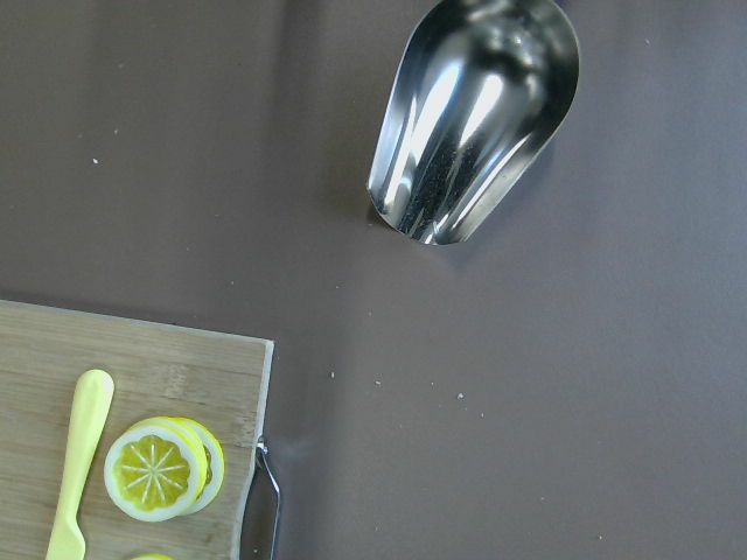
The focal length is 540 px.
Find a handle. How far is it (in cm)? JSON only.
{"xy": [95, 387], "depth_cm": 32.3}
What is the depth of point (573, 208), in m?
0.331
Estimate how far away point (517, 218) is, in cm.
33.2
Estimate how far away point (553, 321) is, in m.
0.331
